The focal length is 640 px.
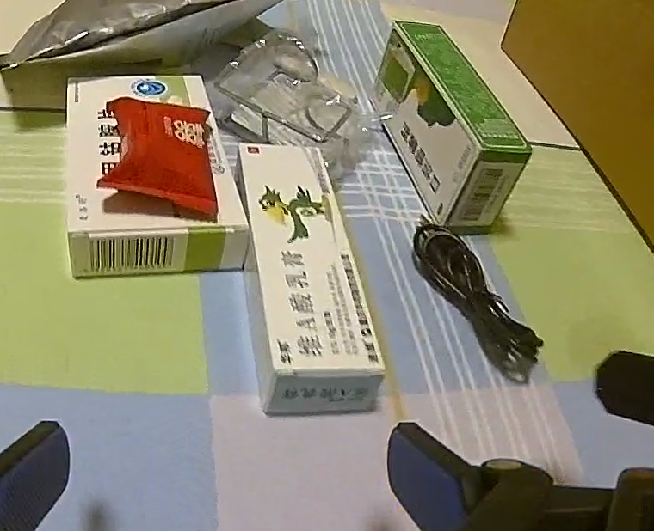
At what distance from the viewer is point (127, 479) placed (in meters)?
0.19

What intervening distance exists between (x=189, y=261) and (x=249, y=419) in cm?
7.1

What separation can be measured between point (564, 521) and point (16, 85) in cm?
34.0

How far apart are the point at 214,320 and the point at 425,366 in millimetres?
86

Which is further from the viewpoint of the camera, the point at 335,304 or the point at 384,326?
the point at 384,326

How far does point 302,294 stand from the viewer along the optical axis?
0.23 meters

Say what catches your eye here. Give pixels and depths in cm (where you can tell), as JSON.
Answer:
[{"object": "sachet", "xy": [157, 154], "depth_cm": 24.2}, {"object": "cable", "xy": [476, 289]}]

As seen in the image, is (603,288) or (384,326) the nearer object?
(384,326)

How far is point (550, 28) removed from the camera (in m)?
0.42

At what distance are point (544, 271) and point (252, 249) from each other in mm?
155

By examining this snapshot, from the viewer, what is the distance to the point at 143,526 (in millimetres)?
183

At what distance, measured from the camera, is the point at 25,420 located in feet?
0.64

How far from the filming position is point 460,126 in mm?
289

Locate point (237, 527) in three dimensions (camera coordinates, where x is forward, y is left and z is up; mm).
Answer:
(191, 26, -83)

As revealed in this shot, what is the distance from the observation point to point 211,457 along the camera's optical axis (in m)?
0.21

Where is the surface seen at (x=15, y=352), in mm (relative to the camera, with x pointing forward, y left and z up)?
(212, 112, -32)

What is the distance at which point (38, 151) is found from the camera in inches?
11.34

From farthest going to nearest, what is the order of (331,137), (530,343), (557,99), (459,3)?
(459,3) > (557,99) > (331,137) > (530,343)
